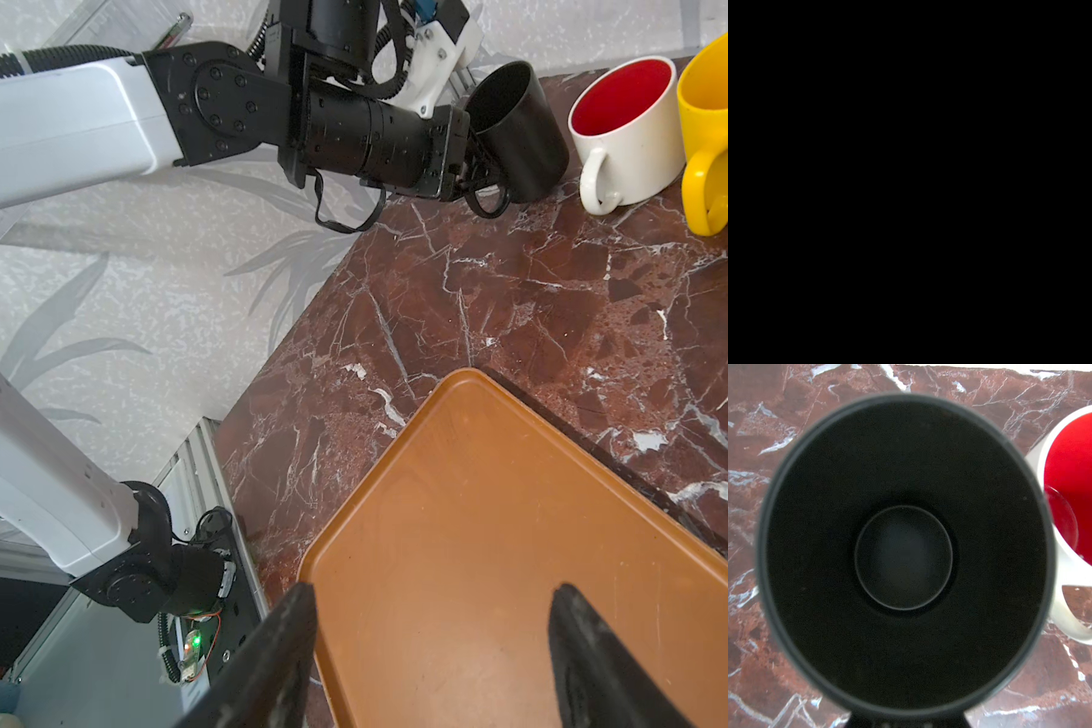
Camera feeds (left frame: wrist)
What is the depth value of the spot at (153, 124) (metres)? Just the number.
0.267

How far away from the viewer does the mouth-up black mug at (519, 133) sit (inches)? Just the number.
14.6

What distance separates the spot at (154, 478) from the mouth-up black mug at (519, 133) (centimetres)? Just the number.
75.8

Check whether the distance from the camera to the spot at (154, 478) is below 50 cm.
nope

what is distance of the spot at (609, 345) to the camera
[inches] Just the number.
12.3

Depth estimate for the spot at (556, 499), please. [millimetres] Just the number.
285

